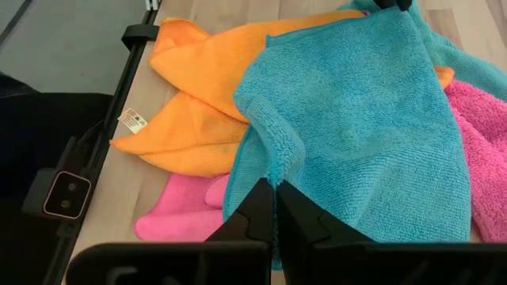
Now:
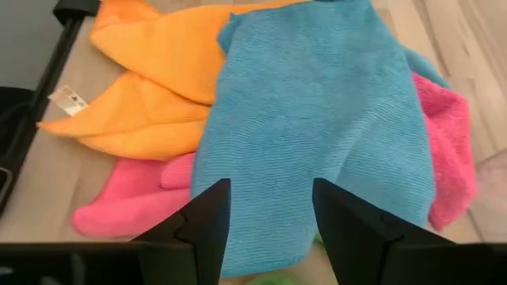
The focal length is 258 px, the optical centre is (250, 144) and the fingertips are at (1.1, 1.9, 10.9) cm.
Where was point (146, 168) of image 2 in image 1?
[193, 184]
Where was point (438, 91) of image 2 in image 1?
[502, 109]
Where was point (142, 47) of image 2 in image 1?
[193, 69]
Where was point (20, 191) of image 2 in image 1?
[97, 200]
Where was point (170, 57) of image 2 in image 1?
[217, 77]
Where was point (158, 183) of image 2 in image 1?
[203, 199]
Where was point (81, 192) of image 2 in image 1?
[141, 204]
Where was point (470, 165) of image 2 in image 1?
out of view
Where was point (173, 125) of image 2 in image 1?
[218, 144]
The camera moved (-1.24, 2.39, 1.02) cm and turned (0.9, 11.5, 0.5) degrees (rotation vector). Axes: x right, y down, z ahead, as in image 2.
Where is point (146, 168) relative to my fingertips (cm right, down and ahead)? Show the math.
In image 1: (193, 184)
Lens distortion: small
Corrected for the turn = (193, 184) rotated by (-0.9, -11.5, -0.5) degrees = (136, 192)
Shift in y = 192 - 168 = 24 px
Pixels from centre = 192 - 144 = 48 px
Depth = (focal length * move down - pixels from centre * move ahead) / shift = (258 * 2.39 - 48 * 1.02) / 24 = (616.62 - 48.96) / 24 = 567.66 / 24 = 23.7 cm
Right of the camera = (x - centre x) * depth / focal length = (146 - 250) * 23.7 / 258 = -9.6 cm
Down from the camera = (y - centre y) * depth / focal length = (168 - 144) * 23.7 / 258 = 2.2 cm
From the fingertips = (right, down, depth) - fingertips = (-9.6, 2.2, 23.7) - (1.1, 1.9, 10.9) = (-10.7, 0.3, 12.8) cm
Between the fingers? no
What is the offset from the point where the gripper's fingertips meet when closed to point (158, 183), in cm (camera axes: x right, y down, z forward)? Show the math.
In image 1: (203, 199)
Lens distortion: small
Corrected for the turn = (203, 199) rotated by (-0.9, -11.5, -0.5) degrees = (147, 207)
Shift in y = 207 - 183 = 24 px
Pixels from centre = 207 - 144 = 63 px
Depth = (focal length * move down - pixels from centre * move ahead) / shift = (258 * 2.39 - 63 * 1.02) / 24 = (616.62 - 64.26) / 24 = 552.36 / 24 = 23.0 cm
Right of the camera = (x - centre x) * depth / focal length = (158 - 250) * 23.0 / 258 = -8.2 cm
Down from the camera = (y - centre y) * depth / focal length = (183 - 144) * 23.0 / 258 = 3.5 cm
From the fingertips = (right, down, depth) - fingertips = (-8.2, 3.5, 23.0) - (1.1, 1.9, 10.9) = (-9.3, 1.6, 12.1) cm
Between the fingers? no
